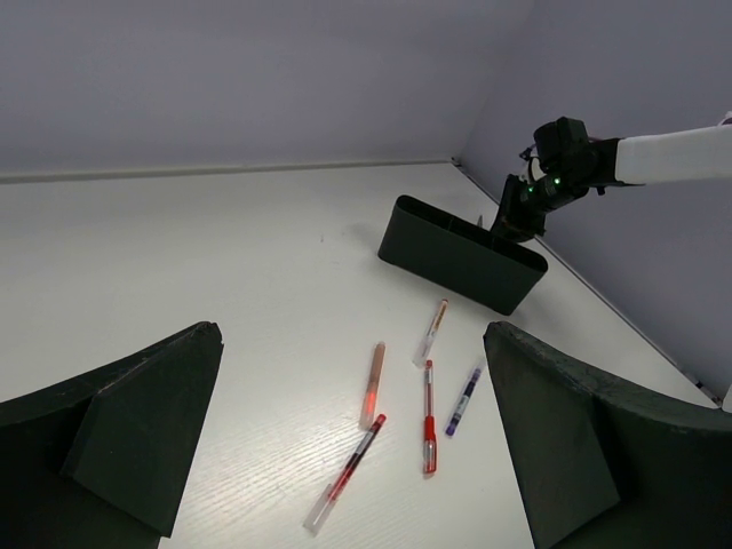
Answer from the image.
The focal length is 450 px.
In terms of depth, which comes first from the camera: the surface at x=565, y=182 or the surface at x=289, y=134? The surface at x=565, y=182
Could you figure out which of the surface at x=323, y=444 and the surface at x=36, y=120 is farther away? The surface at x=36, y=120
Estimate depth: the surface at x=25, y=278. 48.5cm
Estimate how far from the lens the surface at x=367, y=394 is. 50.7cm
how about the surface at x=439, y=522, is it farther than 21cm from the camera
True or false? True
